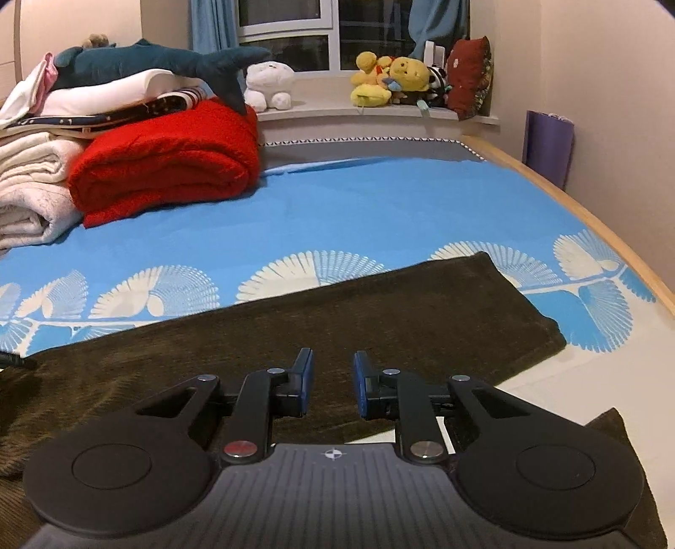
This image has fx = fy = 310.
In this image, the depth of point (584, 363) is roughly 341 millimeters.
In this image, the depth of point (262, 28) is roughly 1455 millimeters.
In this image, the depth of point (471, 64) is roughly 968 millimeters.
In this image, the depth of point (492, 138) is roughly 1187 millimeters.
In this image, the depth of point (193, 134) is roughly 644 millimeters.
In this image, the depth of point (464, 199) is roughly 735 millimeters.
